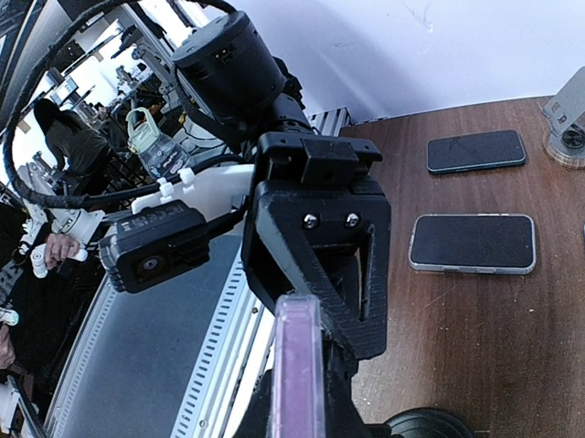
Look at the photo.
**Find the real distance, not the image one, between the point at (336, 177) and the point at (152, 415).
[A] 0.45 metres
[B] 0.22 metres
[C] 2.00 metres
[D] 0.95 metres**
A

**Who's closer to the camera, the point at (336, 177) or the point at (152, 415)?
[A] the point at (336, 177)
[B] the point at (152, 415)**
A

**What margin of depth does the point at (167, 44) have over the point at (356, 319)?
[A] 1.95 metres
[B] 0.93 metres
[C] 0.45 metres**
C

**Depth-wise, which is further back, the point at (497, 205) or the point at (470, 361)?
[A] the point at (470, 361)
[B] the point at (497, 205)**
B

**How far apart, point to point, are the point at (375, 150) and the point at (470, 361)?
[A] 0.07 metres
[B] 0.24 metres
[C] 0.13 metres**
B

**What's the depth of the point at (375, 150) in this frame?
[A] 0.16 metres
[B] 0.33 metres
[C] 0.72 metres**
A

